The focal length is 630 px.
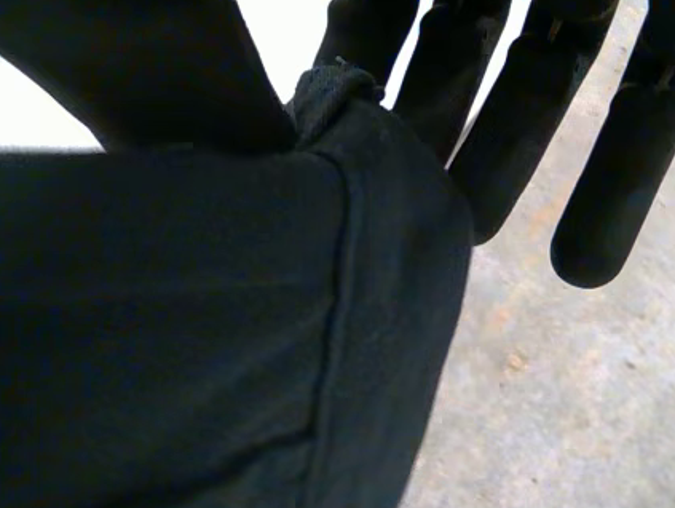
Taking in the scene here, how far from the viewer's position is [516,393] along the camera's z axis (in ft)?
2.479

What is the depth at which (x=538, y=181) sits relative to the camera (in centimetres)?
86.5

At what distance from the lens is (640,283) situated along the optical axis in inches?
28.06

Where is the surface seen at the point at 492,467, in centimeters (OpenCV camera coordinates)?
(18.5, 25.6, 73.6)

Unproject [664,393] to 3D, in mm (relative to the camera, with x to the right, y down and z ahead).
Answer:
(353, 151, 647)

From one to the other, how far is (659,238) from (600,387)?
0.192 meters

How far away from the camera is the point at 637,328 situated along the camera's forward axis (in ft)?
2.277

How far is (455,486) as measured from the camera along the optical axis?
0.755m

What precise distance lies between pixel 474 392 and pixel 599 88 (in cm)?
46.3

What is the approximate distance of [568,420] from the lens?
0.700m

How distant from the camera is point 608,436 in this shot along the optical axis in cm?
66.6

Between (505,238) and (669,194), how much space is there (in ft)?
0.716

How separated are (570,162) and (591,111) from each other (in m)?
0.084

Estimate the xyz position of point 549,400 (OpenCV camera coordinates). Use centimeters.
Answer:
(25.2, 17.4, 72.6)

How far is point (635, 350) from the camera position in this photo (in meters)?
0.685

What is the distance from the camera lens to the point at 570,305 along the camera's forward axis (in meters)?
0.757

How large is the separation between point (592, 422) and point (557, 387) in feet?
0.193

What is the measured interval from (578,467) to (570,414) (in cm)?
5.9
